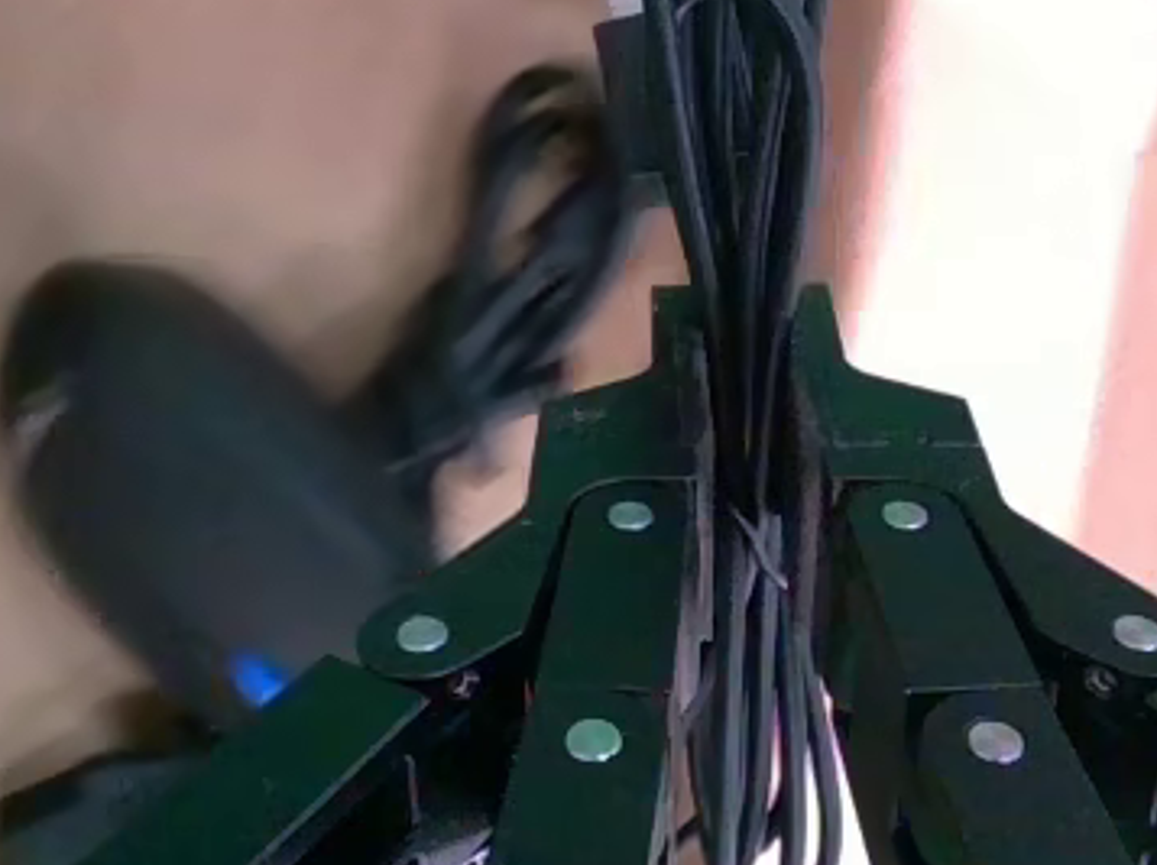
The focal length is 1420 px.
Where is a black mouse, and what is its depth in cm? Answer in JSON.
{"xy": [234, 536], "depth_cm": 25.2}
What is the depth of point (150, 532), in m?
0.247
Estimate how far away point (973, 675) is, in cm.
9.5
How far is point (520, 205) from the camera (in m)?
0.303
